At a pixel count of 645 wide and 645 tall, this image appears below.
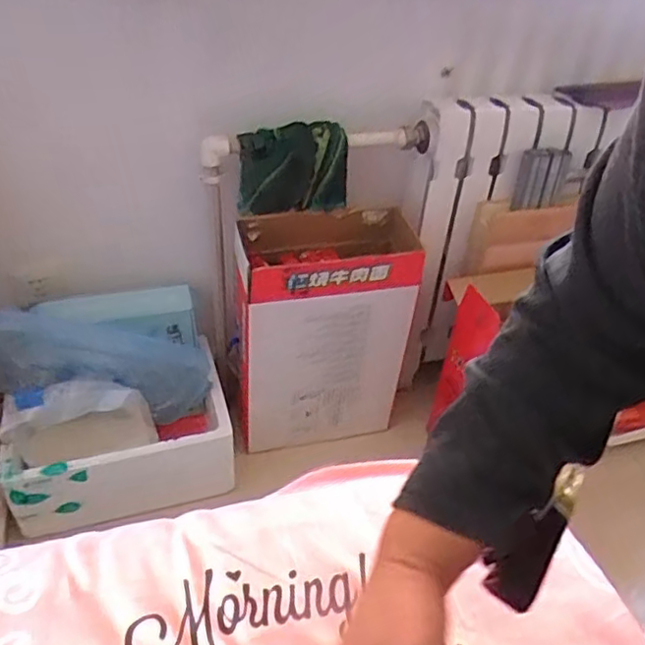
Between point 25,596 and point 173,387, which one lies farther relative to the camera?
point 173,387

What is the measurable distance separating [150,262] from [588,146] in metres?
0.946

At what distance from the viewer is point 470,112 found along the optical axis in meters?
1.128

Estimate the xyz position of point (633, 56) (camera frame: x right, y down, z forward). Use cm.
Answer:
(64.0, -54.7, 128.4)

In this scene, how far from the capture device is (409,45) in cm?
101.9

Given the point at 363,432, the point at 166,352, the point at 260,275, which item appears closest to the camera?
the point at 260,275

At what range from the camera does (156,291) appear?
3.965 feet

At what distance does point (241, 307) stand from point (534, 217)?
597 millimetres

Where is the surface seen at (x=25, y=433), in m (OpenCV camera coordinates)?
(-0.506, 0.188, 1.061)

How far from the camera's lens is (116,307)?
1168 millimetres

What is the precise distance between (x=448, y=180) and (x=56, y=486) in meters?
0.901

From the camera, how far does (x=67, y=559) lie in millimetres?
613

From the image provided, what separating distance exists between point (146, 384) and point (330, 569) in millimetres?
667

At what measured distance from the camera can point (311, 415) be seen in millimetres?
1313

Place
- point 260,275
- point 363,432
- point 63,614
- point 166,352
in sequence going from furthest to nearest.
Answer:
point 363,432 > point 166,352 > point 260,275 > point 63,614

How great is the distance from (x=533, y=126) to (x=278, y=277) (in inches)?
22.60

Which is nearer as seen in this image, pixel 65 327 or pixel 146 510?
pixel 65 327

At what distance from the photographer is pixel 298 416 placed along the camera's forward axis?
1300 mm

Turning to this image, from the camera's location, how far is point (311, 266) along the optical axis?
1.026 m

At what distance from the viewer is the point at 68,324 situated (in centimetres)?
105.8

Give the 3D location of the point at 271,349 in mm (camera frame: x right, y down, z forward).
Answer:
(-91, 49, 1124)

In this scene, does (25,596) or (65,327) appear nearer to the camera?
(25,596)

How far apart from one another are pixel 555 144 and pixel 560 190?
0.293 ft
